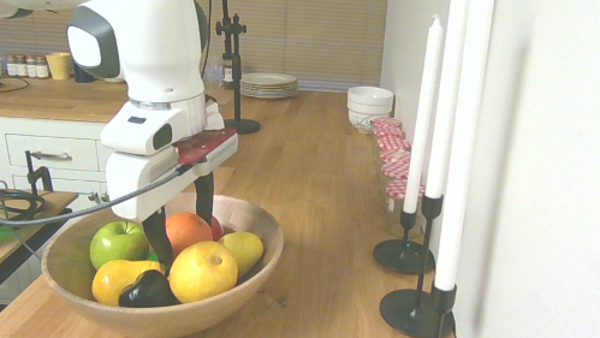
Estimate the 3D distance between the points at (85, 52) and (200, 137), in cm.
16.6
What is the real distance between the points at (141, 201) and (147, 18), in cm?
19.6
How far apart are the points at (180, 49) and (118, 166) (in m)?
0.142
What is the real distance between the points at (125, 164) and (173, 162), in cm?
7.3
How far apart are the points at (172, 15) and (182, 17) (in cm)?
1.1
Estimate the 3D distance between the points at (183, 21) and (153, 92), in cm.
8.4
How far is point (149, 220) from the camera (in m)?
0.565
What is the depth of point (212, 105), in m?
0.645
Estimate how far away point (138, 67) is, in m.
0.507
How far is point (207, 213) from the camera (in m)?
0.664
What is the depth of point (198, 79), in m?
0.546
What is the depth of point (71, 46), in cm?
55.5
